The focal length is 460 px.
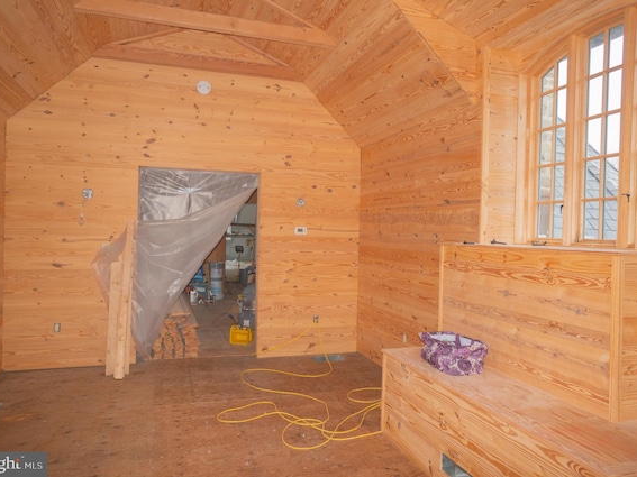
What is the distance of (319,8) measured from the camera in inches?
142

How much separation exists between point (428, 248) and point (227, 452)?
2.16 metres

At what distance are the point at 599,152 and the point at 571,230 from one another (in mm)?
456

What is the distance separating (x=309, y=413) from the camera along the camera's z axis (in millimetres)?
3387

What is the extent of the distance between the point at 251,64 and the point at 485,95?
2621 millimetres

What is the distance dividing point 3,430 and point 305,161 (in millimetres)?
3434

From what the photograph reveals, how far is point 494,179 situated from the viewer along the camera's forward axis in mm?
3098

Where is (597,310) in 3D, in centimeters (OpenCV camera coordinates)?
(118, 30, 192)

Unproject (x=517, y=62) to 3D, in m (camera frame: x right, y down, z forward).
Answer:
(1.34, -1.19, 3.07)

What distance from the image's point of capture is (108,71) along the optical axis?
4.43 m

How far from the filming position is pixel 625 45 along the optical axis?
2.27m

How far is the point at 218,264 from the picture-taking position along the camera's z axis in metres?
8.38

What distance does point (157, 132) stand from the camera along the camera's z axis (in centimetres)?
459

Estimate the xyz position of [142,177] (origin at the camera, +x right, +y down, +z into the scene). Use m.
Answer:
(-1.77, -0.61, 4.66)

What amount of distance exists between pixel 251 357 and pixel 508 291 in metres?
3.16

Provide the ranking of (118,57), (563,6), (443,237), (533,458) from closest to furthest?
1. (533,458)
2. (563,6)
3. (443,237)
4. (118,57)

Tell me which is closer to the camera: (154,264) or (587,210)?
(587,210)

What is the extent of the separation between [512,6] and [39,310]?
178 inches

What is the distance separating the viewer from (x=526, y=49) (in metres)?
2.99

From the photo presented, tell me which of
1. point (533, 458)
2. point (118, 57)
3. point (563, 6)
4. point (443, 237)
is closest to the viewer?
point (533, 458)

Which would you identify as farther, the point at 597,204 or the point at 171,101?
the point at 171,101

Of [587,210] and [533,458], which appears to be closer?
[533,458]

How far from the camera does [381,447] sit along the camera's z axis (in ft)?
9.36
